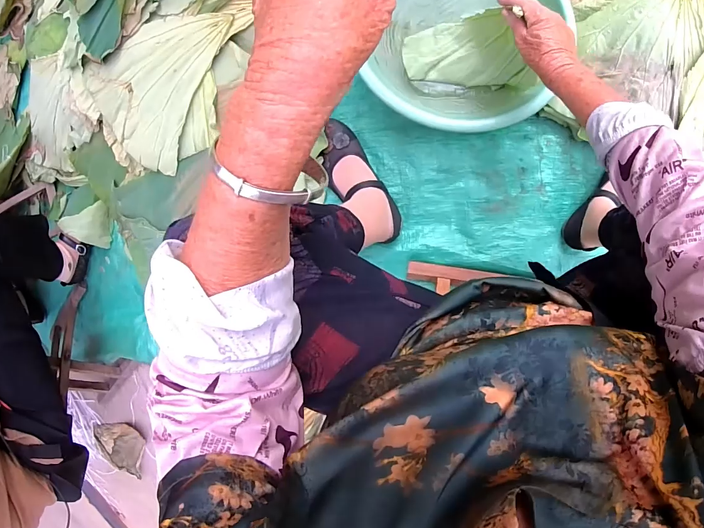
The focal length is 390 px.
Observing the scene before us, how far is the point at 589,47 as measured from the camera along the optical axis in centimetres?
45.7

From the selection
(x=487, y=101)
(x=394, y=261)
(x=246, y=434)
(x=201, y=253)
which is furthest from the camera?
(x=394, y=261)

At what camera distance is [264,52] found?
0.504ft

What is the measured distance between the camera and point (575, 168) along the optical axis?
0.595 m

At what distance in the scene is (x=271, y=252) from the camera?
0.210 metres

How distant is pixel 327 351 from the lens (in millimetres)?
338

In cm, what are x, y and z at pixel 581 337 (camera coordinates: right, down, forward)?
(14.8, 4.9, 21.6)

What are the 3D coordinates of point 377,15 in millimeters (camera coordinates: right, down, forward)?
(7, -116, 154)

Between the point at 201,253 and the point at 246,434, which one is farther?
the point at 246,434

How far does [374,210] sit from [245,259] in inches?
15.83

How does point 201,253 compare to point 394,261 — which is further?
point 394,261

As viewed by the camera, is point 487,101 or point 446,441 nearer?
point 446,441

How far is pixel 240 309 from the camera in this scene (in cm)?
20.1

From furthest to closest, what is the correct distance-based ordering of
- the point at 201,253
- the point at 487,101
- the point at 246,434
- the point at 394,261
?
the point at 394,261 → the point at 487,101 → the point at 246,434 → the point at 201,253

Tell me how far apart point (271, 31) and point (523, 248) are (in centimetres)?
60.3

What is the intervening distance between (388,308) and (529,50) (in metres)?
0.322

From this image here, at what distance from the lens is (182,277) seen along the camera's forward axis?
0.194m

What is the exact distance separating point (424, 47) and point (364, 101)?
13.9cm

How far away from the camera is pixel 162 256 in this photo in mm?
202

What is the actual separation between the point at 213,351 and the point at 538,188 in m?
0.604

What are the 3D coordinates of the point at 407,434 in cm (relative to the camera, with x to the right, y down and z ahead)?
(3.0, 10.4, 21.7)

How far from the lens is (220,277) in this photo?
198 millimetres

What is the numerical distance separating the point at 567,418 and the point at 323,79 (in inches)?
8.85
